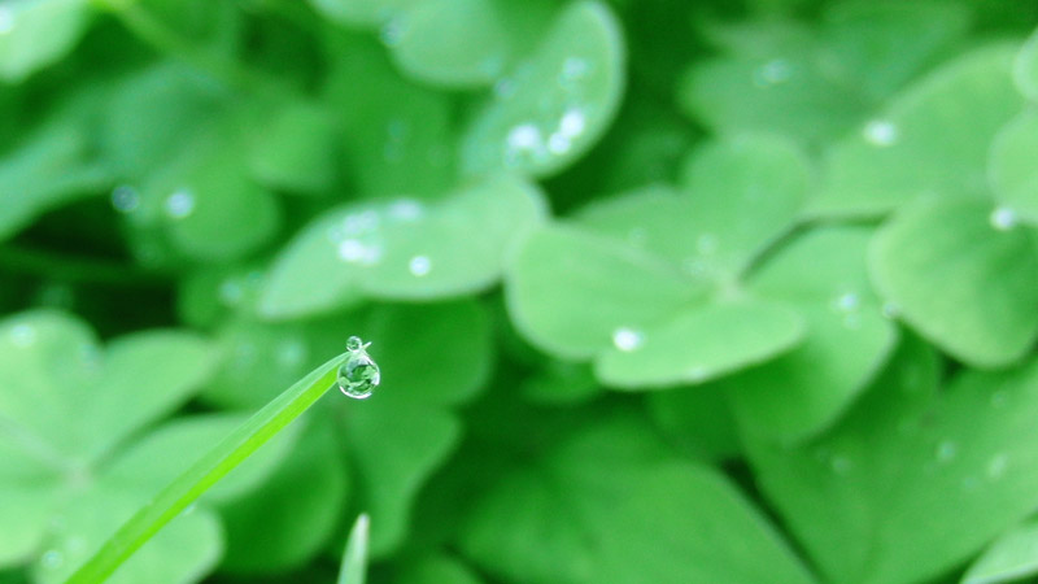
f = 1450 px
From the camera's viewpoint, the closer of the small water bead near (358, 371) and the green leaf near (402, 249) is the small water bead.
In camera coordinates, the spot at pixel (74, 396) has a depth of 10 cm.
The distance between the lens and the spot at pixel (253, 222) is 11 cm.
Measured from the camera, the spot at pixel (120, 421) is 10 cm away.
The distance from the camera to the spot at pixel (1037, 367) is 8 cm.
